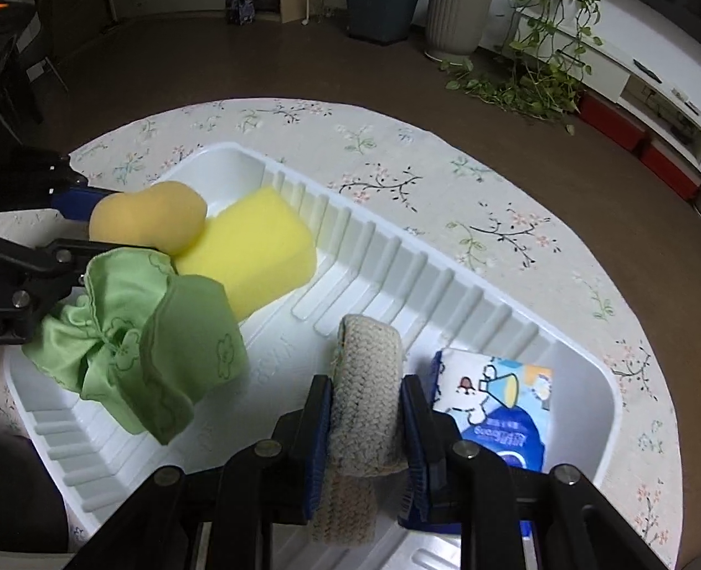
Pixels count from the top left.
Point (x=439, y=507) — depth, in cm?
6.0 centimeters
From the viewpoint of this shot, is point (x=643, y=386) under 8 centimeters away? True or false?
False
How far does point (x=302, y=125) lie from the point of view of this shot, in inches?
9.4 inches
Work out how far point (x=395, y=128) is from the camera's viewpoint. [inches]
9.4 inches
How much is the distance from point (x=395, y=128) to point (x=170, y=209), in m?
0.181 meters
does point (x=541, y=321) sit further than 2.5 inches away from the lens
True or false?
True
